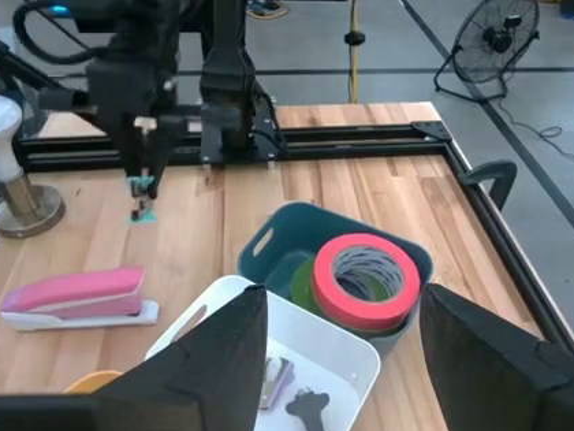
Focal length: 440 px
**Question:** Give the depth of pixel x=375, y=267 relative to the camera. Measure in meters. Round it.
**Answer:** 0.52

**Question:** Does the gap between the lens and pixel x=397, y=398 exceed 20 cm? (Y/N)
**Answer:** Y.

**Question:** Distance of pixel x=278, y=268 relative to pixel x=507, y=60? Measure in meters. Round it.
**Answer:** 2.62

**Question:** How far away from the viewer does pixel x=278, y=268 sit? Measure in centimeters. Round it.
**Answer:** 59

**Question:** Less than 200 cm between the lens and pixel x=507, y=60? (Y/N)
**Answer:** N.

